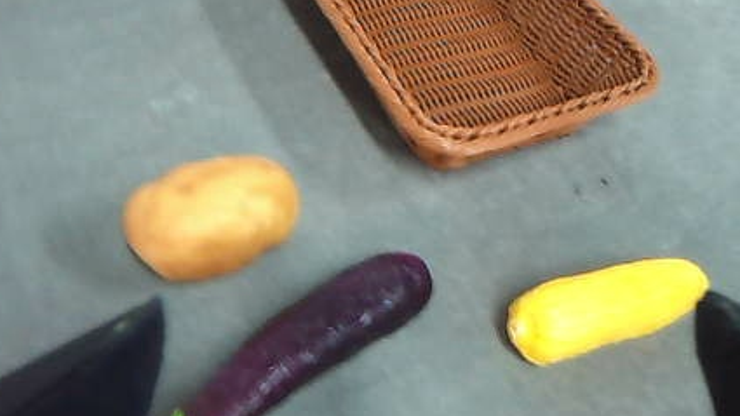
Measure the sideways offset of the potato at (204, 220) from the jaws. In cm, please. Roughly is fine. Don't use digits.

Left: eleven centimetres.

my fingertips and the eggplant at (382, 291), less than 20 centimetres apart?

No.

Along the direction of approach, how far does the potato at (204, 220) lie ahead of the tips in cm? Roughly is fine. Don't use digits.

Twenty-five centimetres.

